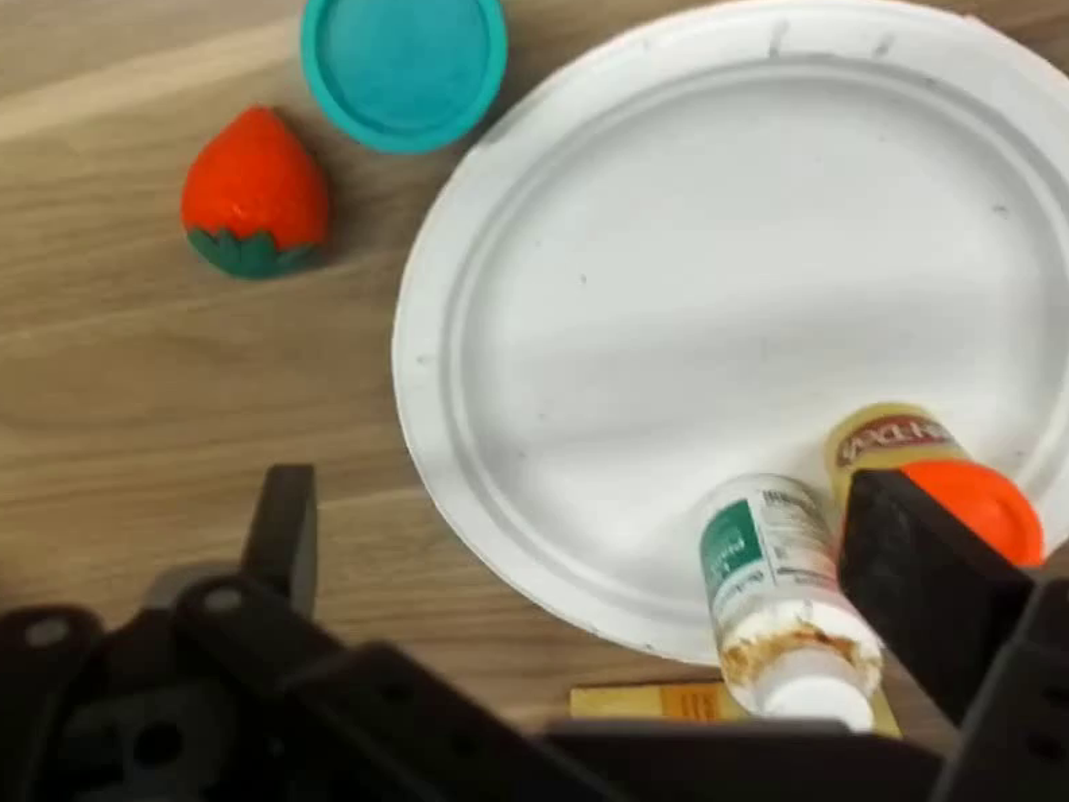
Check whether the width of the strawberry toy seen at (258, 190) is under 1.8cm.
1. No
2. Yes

1. No

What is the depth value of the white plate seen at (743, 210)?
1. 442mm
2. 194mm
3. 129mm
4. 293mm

4. 293mm

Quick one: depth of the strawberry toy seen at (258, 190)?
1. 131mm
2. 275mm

2. 275mm

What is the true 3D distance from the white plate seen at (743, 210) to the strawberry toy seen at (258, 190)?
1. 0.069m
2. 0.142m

2. 0.142m

